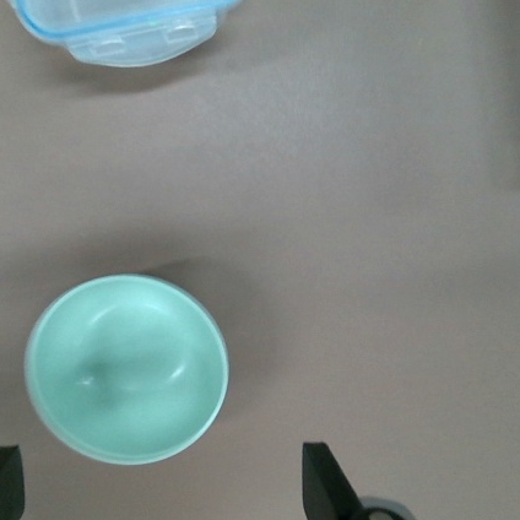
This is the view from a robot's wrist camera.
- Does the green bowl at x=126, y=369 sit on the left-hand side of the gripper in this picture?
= Yes
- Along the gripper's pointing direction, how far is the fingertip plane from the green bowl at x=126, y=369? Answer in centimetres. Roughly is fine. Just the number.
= 19
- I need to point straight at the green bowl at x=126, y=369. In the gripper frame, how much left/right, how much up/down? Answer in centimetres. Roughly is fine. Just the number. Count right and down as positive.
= (-4, 3)
